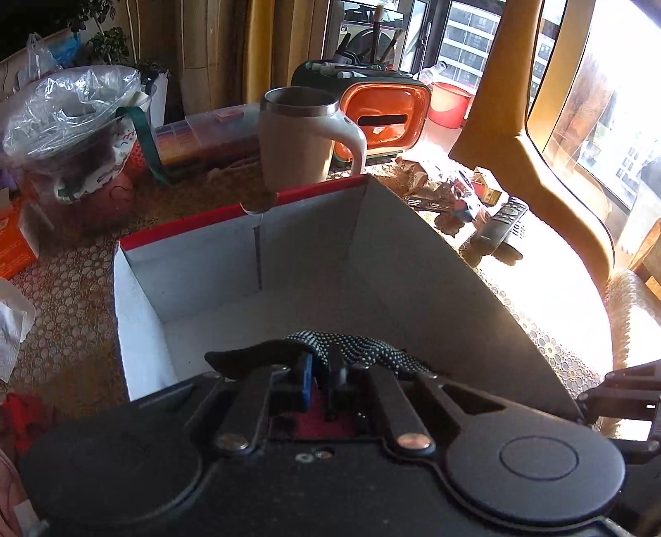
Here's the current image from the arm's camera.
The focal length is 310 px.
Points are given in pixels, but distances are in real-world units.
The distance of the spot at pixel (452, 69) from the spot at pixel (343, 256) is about 264.8 cm.
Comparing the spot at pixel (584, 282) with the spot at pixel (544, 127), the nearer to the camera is the spot at pixel (584, 282).
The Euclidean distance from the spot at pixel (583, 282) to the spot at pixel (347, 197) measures 41.0 cm.
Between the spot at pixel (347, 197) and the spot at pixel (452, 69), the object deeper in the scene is the spot at pixel (452, 69).
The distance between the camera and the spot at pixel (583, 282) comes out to 35.6 cm.
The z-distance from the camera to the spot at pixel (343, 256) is 30.1 cm.
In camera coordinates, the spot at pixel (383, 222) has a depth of 24.5 cm.
